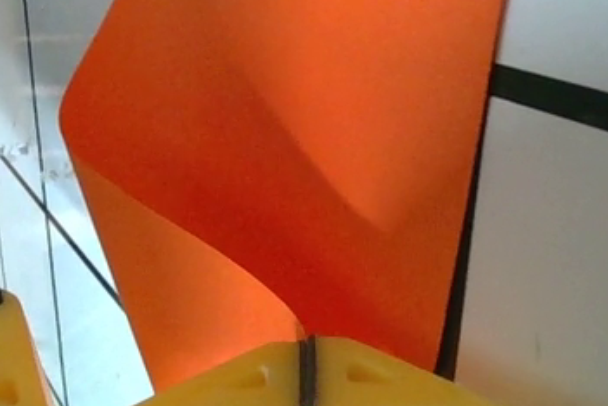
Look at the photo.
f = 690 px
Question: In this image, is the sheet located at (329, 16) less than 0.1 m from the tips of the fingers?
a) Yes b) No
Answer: a) Yes

